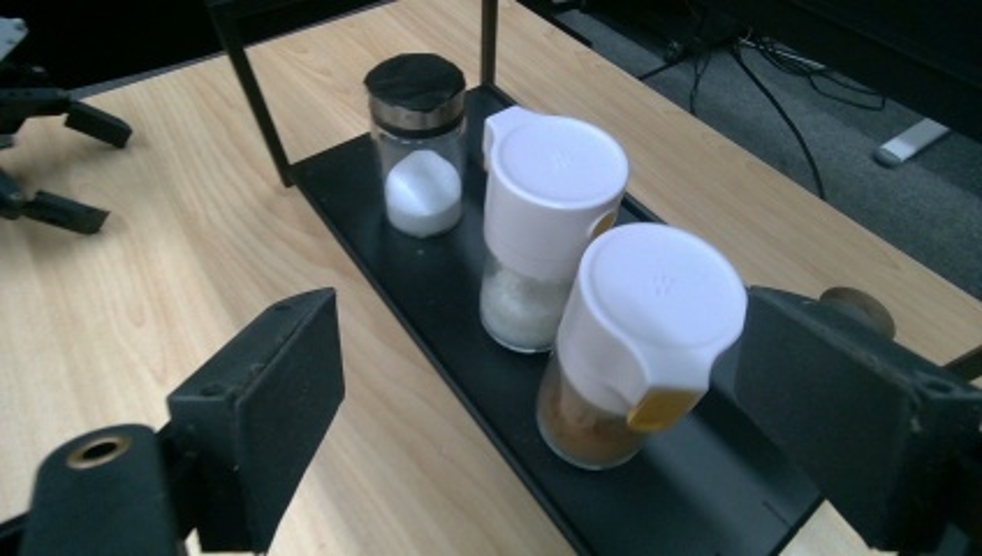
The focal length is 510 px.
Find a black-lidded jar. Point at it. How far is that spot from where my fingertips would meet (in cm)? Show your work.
Where the fingertips would meet: pixel (529, 307), depth ≈ 11.2 cm
Black-lidded jar: pixel (413, 84), depth ≈ 28.0 cm
Ahead = object depth - fingertip depth = 28.0 - 11.2 = 16.8 cm
Right of the fingertips ≈ -5.2 cm
Down from the fingertips ≈ -11.4 cm
Distance = √(ahead² + right² + down²) = √(16.8² + (-5.2)² + (-11.4)²) = 21.0 cm
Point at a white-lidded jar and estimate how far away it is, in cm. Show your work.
Location: (656, 306)
Opposite edges: (562, 324), (709, 375)
Size in pixels = √((709 - 562)² + (375 - 324)²) = 156 px
Real size ≈ 5.6 cm
Depth = focal length × real size / size in pixels = 510 × 5.6 / 156 = 18.3 cm
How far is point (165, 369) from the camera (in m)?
0.303
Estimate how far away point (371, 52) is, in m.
0.514
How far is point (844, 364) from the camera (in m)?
0.072
